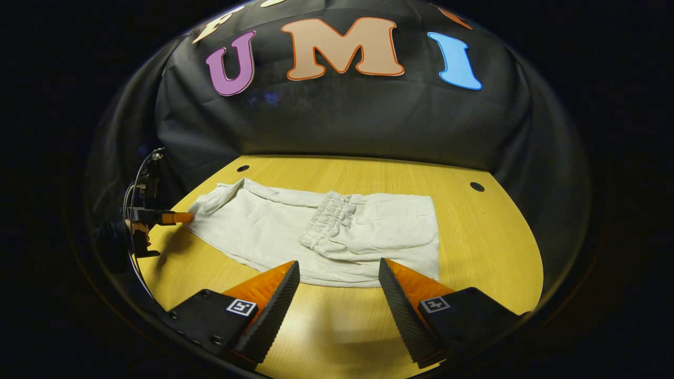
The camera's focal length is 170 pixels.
<question>How far does the surface at 252,118 sit from the surface at 412,154? Use meters. No need to be exact.</question>
<answer>0.65 m</answer>
<question>I'd like the distance from the camera to the surface at 443,155. Use meters. No need to be exact.</question>
<answer>0.52 m</answer>
<question>Could you check which is nearer to the camera, the surface at 252,118 or the surface at 354,261?</question>
<answer>the surface at 354,261</answer>
<question>The surface at 420,160 — depth? Use meters. No need to be exact.</question>
<answer>0.57 m</answer>
<question>Depth to the surface at 309,194, please. Use meters. No need to be exact.</question>
<answer>0.44 m</answer>
<question>I'm checking: the surface at 218,103 further than 0.23 m from the camera?</question>
<answer>yes</answer>
<question>Estimate the distance between the camera and the surface at 412,154. Use meters. No need to be exact.</question>
<answer>0.56 m</answer>
